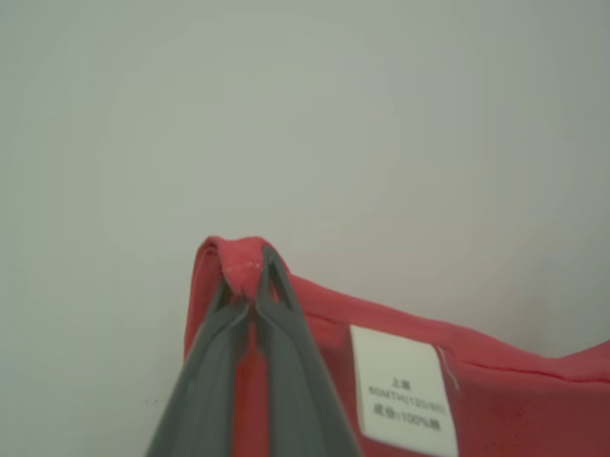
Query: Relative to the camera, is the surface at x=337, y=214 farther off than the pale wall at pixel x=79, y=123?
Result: yes
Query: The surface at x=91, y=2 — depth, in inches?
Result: 8.0in
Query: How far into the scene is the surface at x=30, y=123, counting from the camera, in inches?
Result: 7.4in
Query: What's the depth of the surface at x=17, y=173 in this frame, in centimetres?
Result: 18.5cm
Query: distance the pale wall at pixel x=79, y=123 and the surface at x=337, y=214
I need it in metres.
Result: 0.201m
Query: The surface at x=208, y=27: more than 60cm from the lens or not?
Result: no
